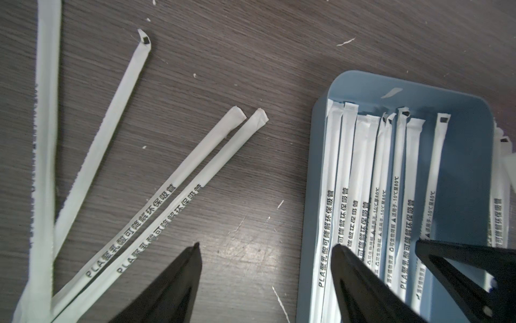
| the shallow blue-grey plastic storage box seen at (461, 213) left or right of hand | right |
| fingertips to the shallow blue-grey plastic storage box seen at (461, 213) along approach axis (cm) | 8.1 |
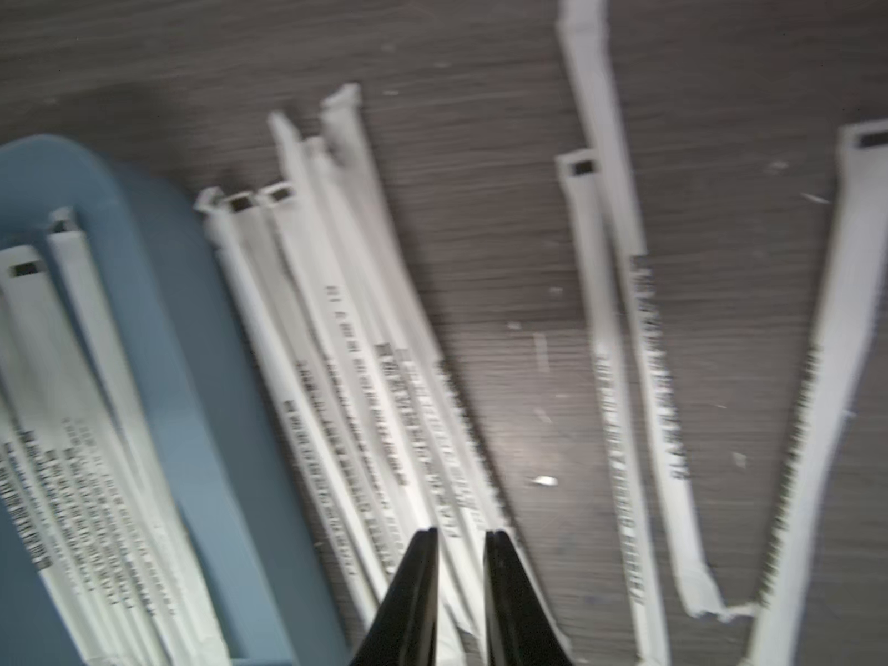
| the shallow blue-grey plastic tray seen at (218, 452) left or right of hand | left |
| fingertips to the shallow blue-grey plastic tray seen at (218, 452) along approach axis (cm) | 4.5 |
